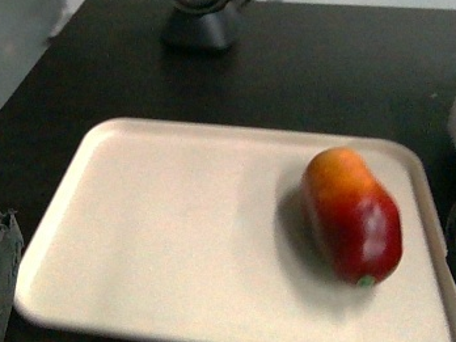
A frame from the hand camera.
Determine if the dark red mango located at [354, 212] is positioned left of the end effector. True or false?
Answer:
False
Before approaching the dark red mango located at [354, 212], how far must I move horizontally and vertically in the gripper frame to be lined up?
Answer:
Right by 0.11 m; down by 0.17 m
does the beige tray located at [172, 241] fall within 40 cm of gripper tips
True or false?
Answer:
True
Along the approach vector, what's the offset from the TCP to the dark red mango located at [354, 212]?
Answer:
0.19 m
